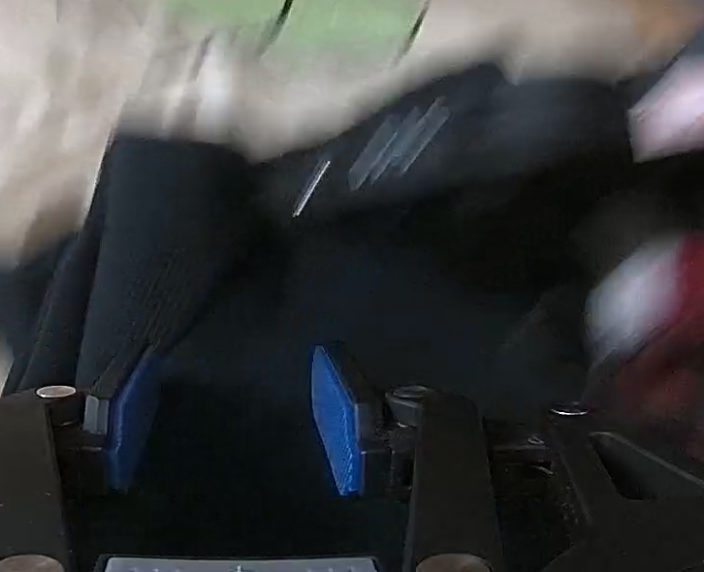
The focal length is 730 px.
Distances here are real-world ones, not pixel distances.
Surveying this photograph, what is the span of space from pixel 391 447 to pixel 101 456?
0.040 m

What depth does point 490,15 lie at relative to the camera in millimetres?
586

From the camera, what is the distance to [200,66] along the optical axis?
38.3cm

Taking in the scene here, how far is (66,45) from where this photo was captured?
0.343 meters

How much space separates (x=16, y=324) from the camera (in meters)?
0.198

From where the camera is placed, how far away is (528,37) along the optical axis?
0.569 meters

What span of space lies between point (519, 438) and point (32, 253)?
183 mm

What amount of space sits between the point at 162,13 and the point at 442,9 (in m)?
0.252

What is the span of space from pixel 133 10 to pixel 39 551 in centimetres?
40.6

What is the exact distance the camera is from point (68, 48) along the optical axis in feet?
1.114

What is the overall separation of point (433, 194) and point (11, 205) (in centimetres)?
16.3

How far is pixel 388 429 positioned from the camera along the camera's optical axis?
0.104 meters

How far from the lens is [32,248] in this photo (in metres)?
0.225

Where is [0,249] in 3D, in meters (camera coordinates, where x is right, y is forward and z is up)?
(-0.119, 0.225, 0.011)

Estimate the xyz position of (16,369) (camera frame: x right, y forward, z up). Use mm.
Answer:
(-92, 185, -25)

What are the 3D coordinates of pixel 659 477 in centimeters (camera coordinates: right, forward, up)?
(4.0, 8.6, -2.5)

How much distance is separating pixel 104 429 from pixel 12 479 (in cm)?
2.3

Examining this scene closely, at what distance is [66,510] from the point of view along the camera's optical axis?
72 millimetres
